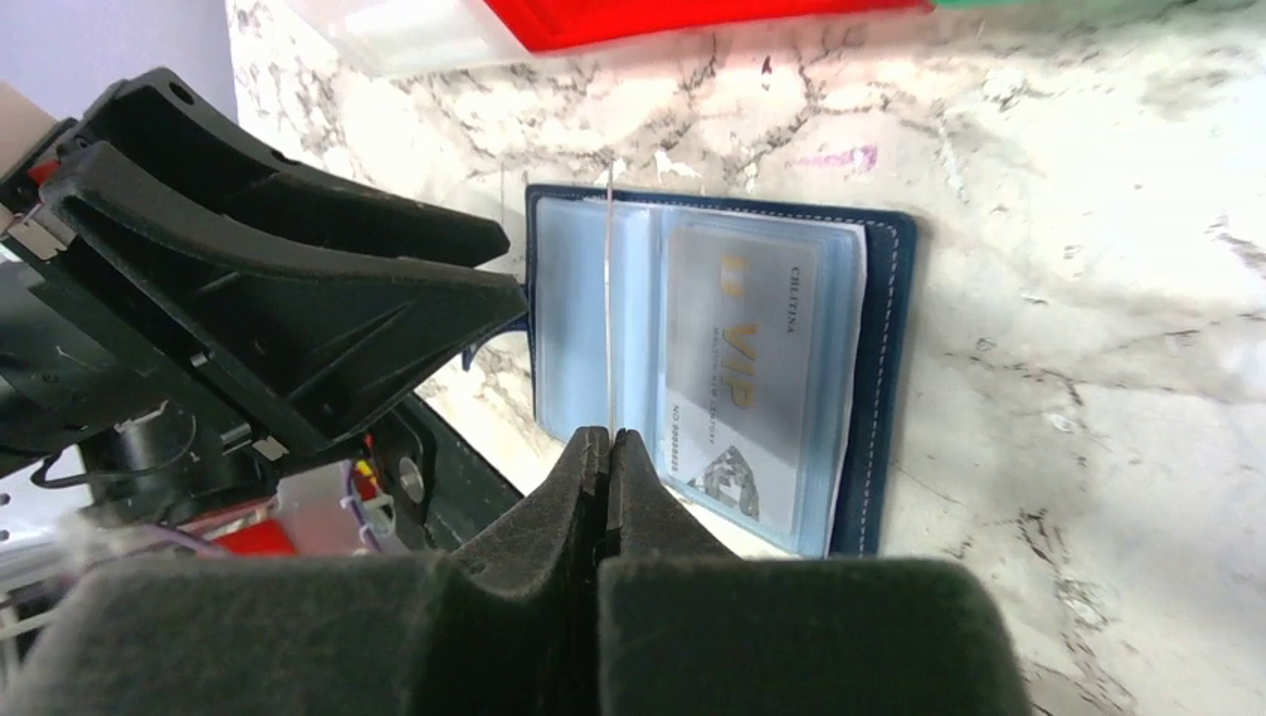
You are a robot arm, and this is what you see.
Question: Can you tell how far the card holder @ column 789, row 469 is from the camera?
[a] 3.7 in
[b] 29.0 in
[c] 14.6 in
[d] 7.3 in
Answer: d

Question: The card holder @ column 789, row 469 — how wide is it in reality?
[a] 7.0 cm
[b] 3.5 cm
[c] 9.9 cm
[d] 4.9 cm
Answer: c

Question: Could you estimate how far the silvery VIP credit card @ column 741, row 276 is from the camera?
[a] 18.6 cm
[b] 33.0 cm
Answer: a

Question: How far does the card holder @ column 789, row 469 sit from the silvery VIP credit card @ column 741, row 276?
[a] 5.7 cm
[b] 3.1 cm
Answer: a

